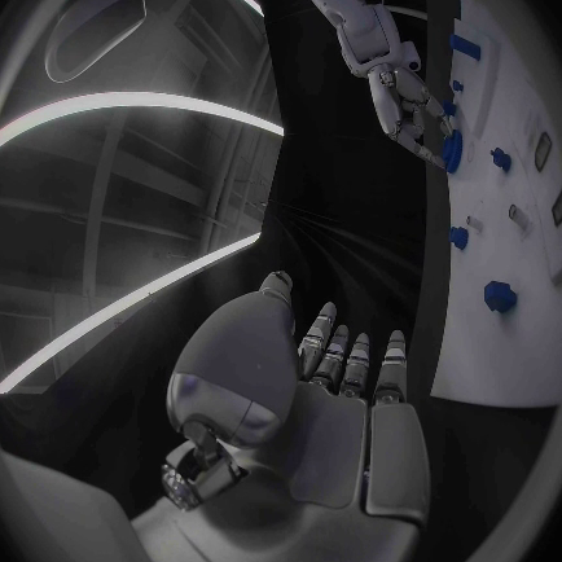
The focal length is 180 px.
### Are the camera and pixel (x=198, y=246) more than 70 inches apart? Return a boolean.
True

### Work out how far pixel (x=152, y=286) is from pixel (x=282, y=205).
Roughly 45.5 inches.

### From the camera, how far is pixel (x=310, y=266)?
Approximately 43.4 inches.

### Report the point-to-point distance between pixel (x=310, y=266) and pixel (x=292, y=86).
I'd say 40.9 inches.

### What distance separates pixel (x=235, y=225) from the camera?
Around 116.6 inches.

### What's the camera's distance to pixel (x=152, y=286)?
46.3 inches, roughly.

